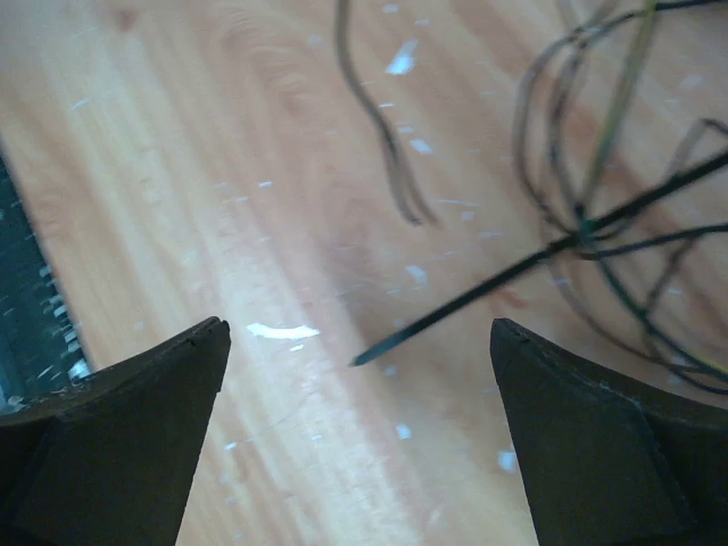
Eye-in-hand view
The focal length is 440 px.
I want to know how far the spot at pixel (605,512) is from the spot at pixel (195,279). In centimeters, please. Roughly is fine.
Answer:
20
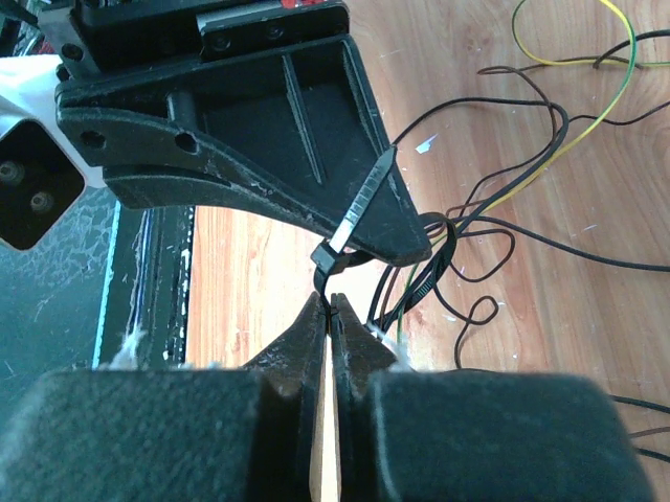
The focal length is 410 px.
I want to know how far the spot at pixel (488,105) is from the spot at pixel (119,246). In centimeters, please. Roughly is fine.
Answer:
39
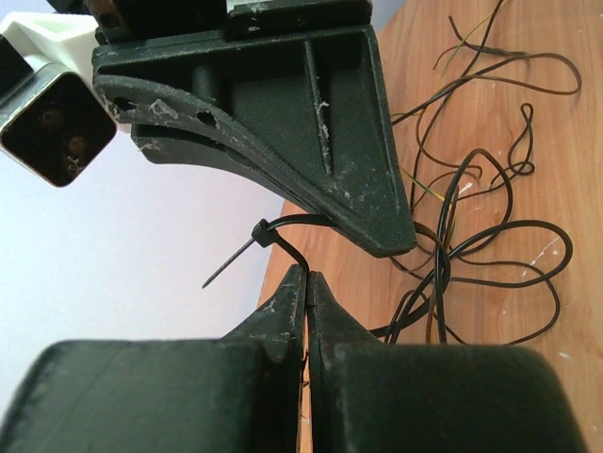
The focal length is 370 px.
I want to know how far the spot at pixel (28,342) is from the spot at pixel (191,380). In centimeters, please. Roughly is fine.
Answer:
59
